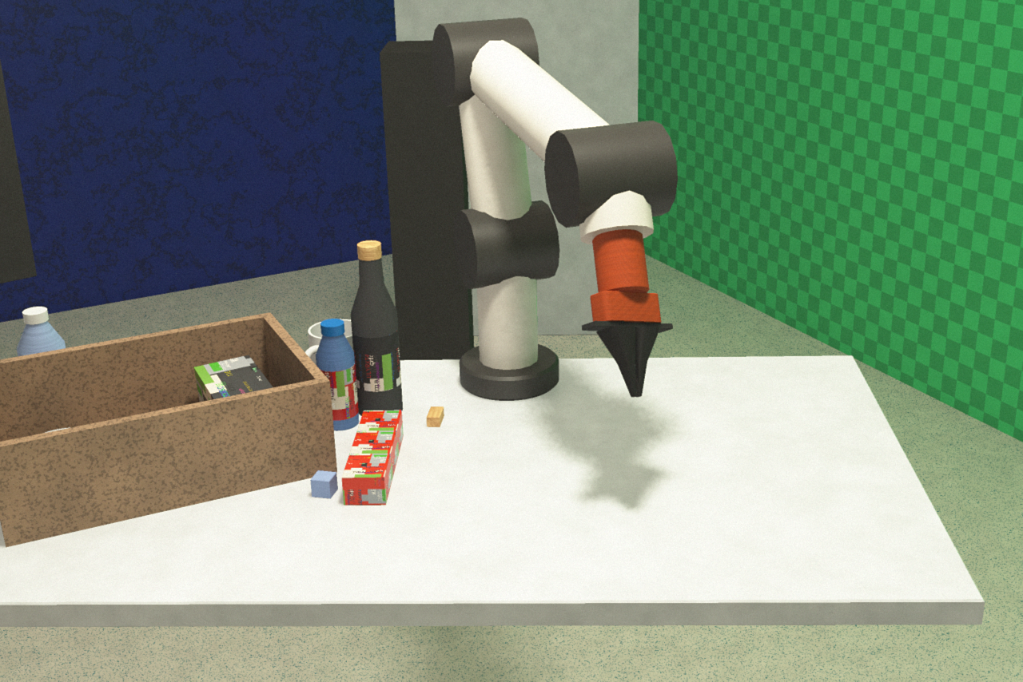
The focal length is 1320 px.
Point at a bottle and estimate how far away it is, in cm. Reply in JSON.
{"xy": [375, 336], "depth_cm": 168.2}
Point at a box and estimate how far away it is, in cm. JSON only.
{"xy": [372, 458], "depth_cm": 153.8}
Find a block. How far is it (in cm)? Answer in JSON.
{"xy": [324, 484], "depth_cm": 152.1}
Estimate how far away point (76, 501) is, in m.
1.461
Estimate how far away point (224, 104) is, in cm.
492.2
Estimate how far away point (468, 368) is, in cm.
178.6
